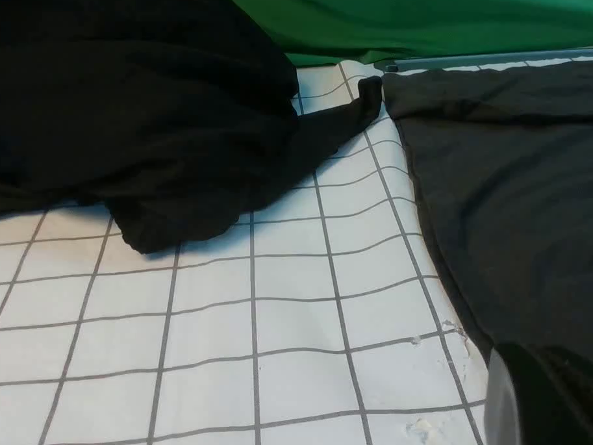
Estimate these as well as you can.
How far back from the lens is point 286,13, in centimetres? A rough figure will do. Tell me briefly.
The camera is separated from point 286,13 by 60 centimetres.
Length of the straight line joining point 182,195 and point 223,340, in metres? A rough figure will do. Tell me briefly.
Point 223,340 lies at a distance from point 182,195 of about 0.10 metres.
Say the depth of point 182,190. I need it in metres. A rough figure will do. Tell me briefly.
From the viewpoint of this photo, point 182,190 is 0.36 metres away.
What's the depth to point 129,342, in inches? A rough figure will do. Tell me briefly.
Point 129,342 lies at roughly 12 inches from the camera.
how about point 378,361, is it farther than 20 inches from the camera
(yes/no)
No.
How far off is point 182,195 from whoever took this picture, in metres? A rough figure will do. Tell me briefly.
In camera coordinates, point 182,195 has a depth of 0.36 metres.
